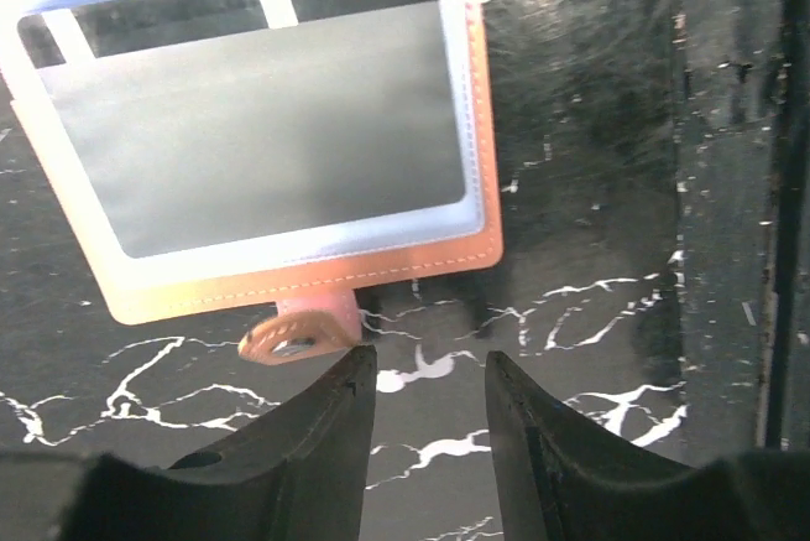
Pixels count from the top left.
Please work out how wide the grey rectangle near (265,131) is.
4.4cm.
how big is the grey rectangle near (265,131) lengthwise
8.5cm.
